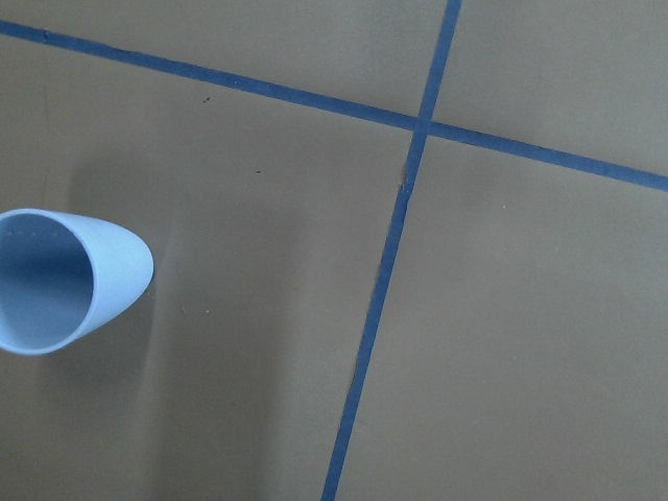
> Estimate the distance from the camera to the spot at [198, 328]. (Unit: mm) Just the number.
363
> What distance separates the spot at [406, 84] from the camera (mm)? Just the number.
349
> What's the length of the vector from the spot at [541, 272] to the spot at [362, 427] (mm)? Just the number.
175
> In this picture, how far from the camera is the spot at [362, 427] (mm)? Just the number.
363
